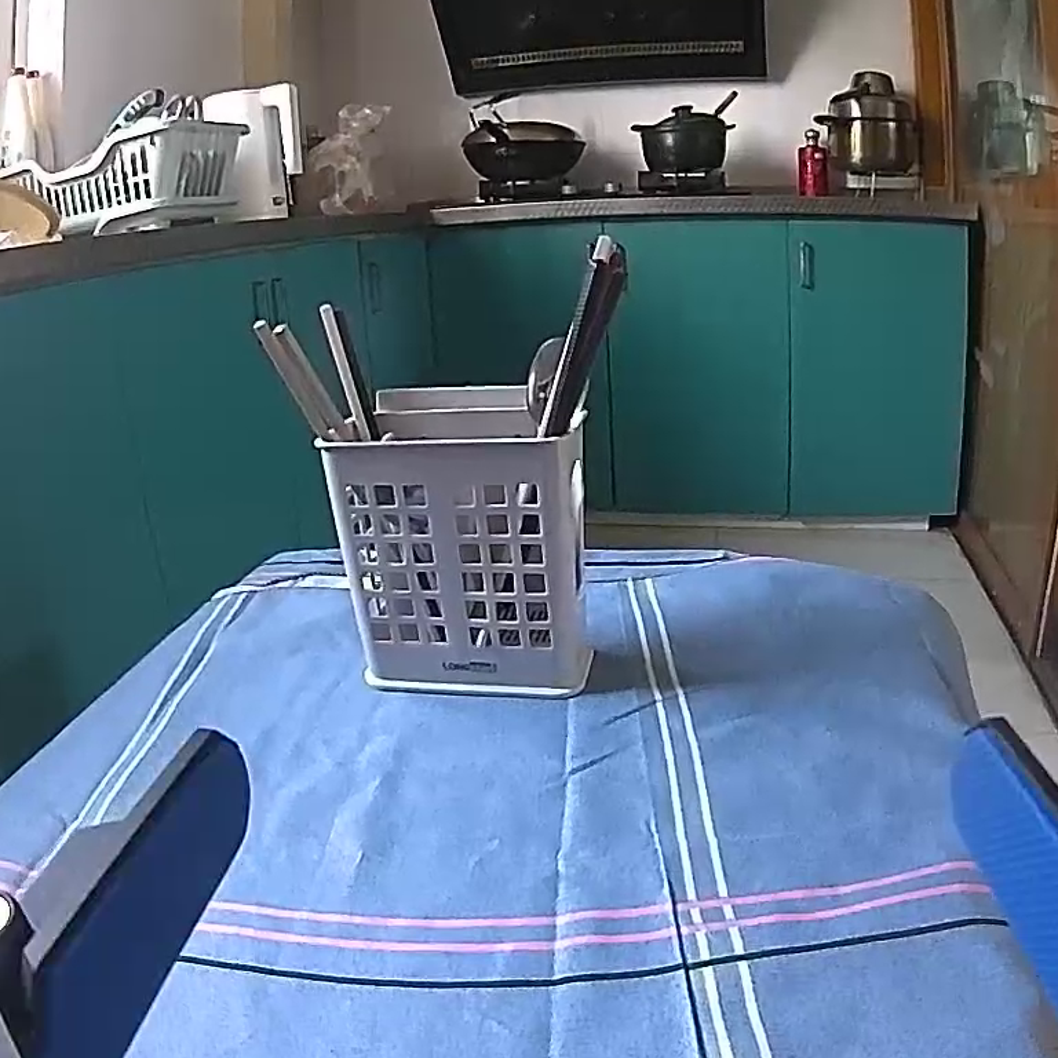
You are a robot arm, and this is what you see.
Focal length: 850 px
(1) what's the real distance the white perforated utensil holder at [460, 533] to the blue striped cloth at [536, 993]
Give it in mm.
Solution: Close to 250 mm.
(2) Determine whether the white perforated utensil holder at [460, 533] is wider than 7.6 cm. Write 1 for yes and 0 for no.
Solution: 1
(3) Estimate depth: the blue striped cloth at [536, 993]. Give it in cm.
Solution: Approximately 28.0 cm.
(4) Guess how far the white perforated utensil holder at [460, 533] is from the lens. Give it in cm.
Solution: I'd estimate 45.8 cm.
